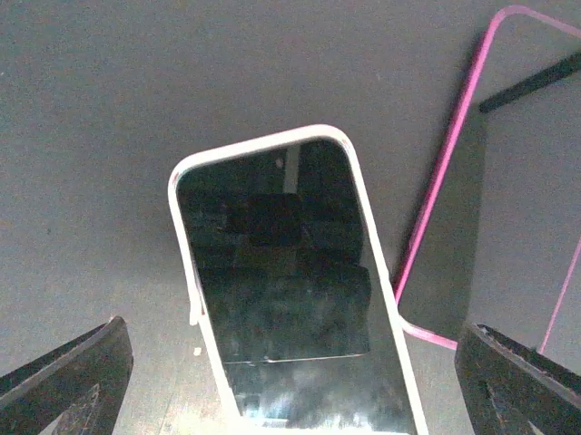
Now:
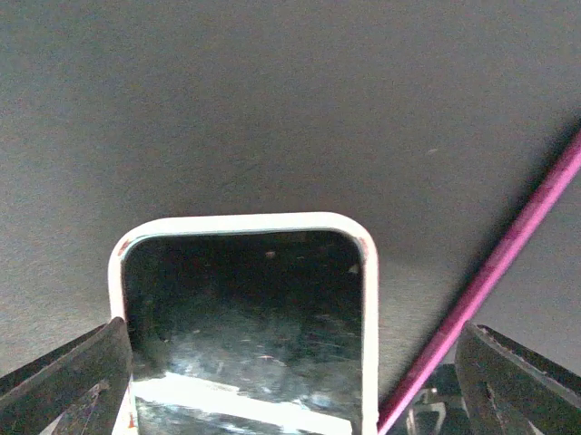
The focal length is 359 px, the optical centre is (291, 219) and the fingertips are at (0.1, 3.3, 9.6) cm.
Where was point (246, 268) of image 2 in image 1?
[265, 175]
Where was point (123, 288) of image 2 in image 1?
[181, 212]
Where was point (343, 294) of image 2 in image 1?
[340, 183]
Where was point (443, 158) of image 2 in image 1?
[392, 75]
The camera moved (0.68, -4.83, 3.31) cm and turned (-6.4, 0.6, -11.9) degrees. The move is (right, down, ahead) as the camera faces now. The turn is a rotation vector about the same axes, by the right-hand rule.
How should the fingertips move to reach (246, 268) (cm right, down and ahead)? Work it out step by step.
In image 1: (265, 175)
Lens distortion: small
Corrected for the turn = (265, 175) rotated by (6.4, -0.6, 11.9) degrees = (275, 129)
Shift in y = 129 - 268 = -139 px
Pixels from centre = 129 - 219 = -90 px
Depth = (focal length × move down - pixels from centre × move ahead) / shift = (359 × (-4.83) - (-90) × 3.31) / (-139) = (-1733.97 - (-297.9)) / (-139) = -1436.07 / (-139) = 10.3 cm
Right of the camera = (x - centre x) × depth / focal length = (246 - 291) × 10.3 / 359 = -1.3 cm
Down from the camera = (y - centre y) × depth / focal length = (268 - 219) × 10.3 / 359 = 1.4 cm
Offset = (right, down, depth) - fingertips = (-1.3, 1.4, 10.3) - (0.1, 3.3, 9.6) = (-1.4, -1.9, 0.7) cm
Would closing now pinch that exact spot? maybe
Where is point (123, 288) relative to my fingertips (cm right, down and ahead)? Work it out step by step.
In image 1: (181, 212)
Lens distortion: small
Corrected for the turn = (181, 212) rotated by (6.4, -0.6, 11.9) degrees = (184, 148)
Shift in y = 148 - 288 = -140 px
Pixels from centre = 148 - 219 = -71 px
Depth = (focal length × move down - pixels from centre × move ahead) / shift = (359 × (-4.83) - (-71) × 3.31) / (-140) = (-1733.97 - (-235.01)) / (-140) = -1498.96 / (-140) = 10.7 cm
Right of the camera = (x - centre x) × depth / focal length = (123 - 291) × 10.7 / 359 = -5.0 cm
Down from the camera = (y - centre y) × depth / focal length = (288 - 219) × 10.7 / 359 = 2.1 cm
Offset = (right, down, depth) - fingertips = (-5.0, 2.1, 10.7) - (0.1, 3.3, 9.6) = (-5.1, -1.2, 1.1) cm
Would closing now pinch that exact spot? no
